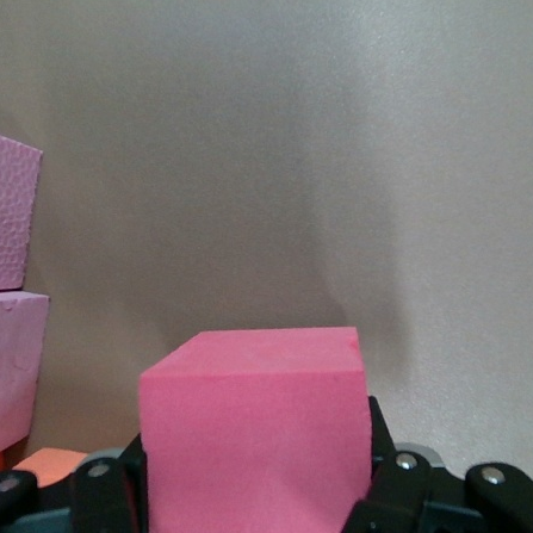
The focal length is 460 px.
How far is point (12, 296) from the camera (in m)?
0.177
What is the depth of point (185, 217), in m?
0.191
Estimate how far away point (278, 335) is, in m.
0.165
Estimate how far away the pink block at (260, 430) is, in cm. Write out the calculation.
Actual span: about 5.5 cm
Edges: (142, 430), (370, 430)
Apparent span = 370 - 142 = 228 px
Distance from the camera = focal length * actual span / apparent span = 460 * 5.5 / 228 = 11.1 cm
